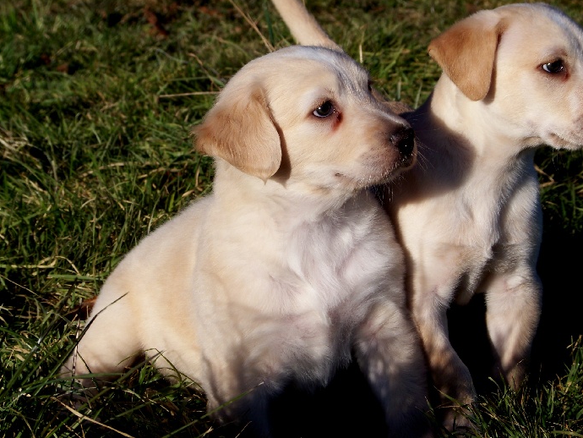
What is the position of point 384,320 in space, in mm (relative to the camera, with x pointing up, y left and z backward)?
(-397, -364, -3125)

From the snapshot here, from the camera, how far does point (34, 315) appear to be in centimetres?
400

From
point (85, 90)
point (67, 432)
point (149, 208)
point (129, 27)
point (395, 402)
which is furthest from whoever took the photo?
point (129, 27)

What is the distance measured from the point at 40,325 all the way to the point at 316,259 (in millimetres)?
1401

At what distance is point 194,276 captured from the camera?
129 inches

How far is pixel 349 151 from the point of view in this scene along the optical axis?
284 cm

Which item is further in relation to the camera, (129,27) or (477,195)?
(129,27)

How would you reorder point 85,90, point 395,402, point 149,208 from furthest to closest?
point 85,90
point 149,208
point 395,402

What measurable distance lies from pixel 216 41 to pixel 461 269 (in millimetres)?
3529

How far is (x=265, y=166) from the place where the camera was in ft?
9.11

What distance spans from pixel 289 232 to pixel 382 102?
786mm

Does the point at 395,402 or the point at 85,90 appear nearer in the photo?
the point at 395,402

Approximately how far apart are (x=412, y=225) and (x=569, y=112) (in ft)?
2.45

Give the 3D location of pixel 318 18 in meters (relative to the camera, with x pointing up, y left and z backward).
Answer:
(1.67, -0.23, -6.57)

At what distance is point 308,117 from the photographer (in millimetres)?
2874

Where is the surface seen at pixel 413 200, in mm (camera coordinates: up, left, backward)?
(75, -503, -3263)

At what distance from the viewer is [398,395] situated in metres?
3.17

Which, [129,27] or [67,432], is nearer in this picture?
[67,432]

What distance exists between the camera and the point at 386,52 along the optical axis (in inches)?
223

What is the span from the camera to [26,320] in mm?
4016

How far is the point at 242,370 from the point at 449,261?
921 millimetres

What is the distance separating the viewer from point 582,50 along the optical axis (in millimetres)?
3076

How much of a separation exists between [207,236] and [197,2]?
162 inches
